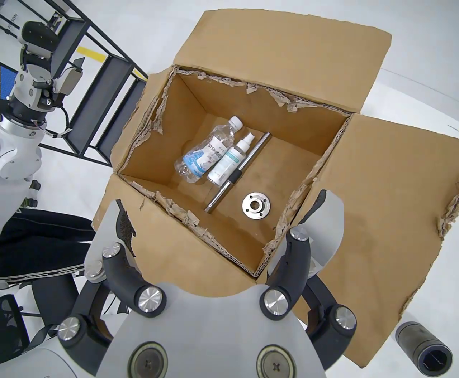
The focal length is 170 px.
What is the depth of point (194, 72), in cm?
30.6
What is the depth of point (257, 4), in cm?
122.7
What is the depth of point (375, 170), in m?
0.18
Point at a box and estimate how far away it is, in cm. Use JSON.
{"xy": [297, 78], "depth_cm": 22.4}
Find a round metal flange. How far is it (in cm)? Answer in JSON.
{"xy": [255, 204], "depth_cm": 36.7}
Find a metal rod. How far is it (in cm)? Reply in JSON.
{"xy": [223, 190], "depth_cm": 39.4}
